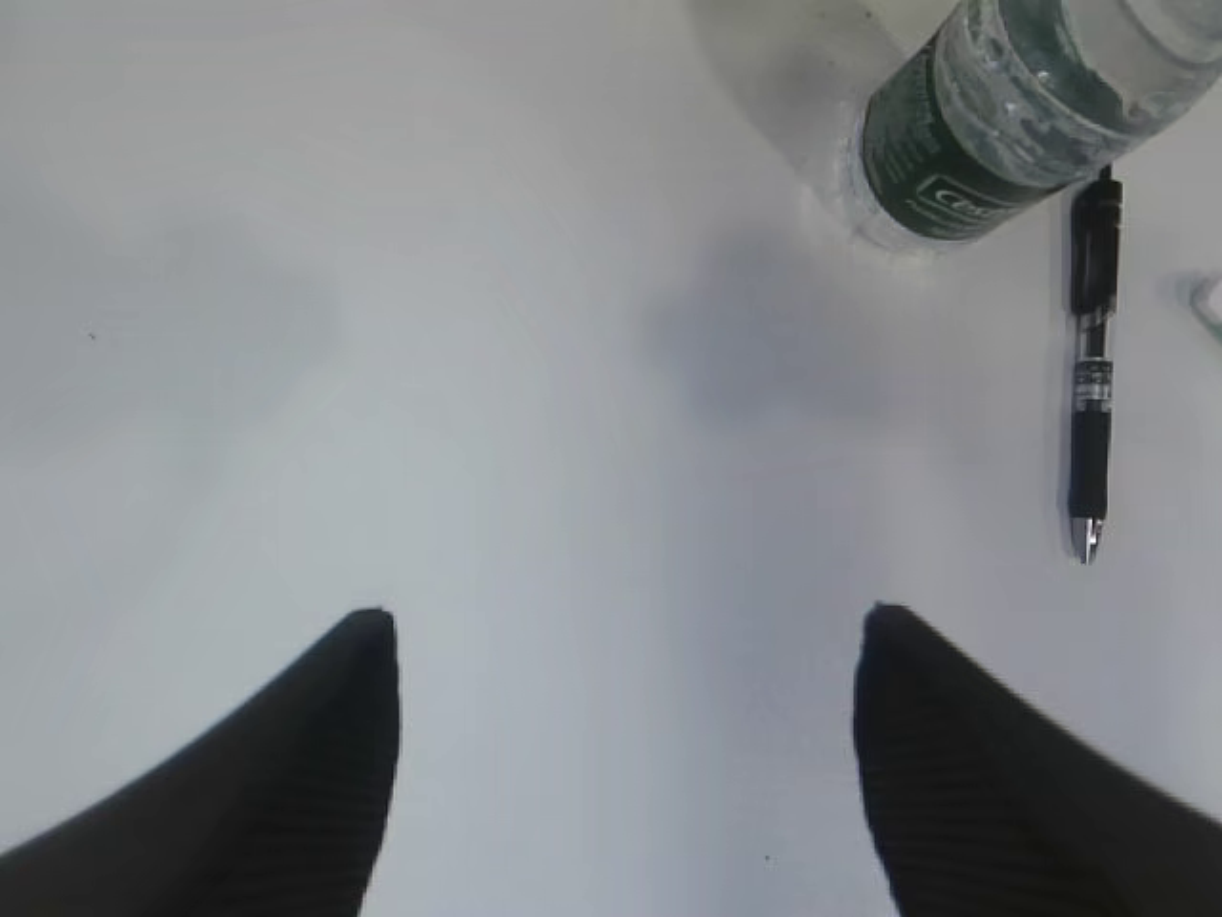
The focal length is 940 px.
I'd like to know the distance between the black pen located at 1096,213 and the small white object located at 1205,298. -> 5.2cm.
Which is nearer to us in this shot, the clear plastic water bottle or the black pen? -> The clear plastic water bottle.
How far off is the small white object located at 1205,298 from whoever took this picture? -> 34.8cm.
